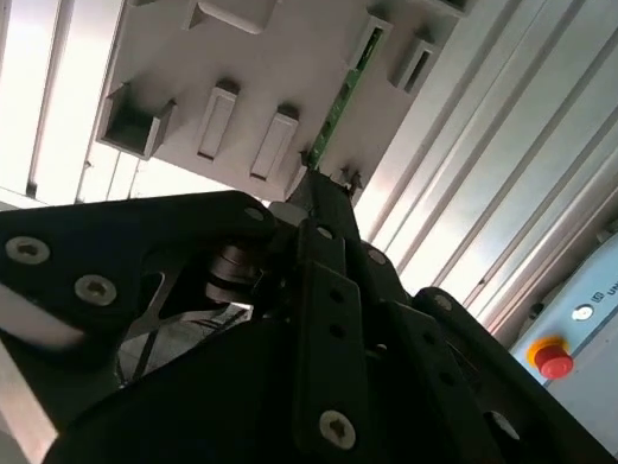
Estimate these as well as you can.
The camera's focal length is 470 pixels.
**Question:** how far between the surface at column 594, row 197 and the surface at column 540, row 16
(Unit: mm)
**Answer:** 160 millimeters.

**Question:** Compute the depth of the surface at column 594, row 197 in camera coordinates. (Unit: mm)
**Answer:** 397 millimeters.

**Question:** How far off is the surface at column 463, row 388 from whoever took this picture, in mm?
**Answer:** 87 millimeters.

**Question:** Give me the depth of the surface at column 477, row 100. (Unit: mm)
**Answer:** 353 millimeters.

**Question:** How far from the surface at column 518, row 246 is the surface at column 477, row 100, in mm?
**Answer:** 142 millimeters.

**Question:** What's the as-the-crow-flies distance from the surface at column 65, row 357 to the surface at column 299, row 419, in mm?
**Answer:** 37 millimeters.

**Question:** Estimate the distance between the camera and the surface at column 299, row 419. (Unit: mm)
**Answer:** 65 millimeters.

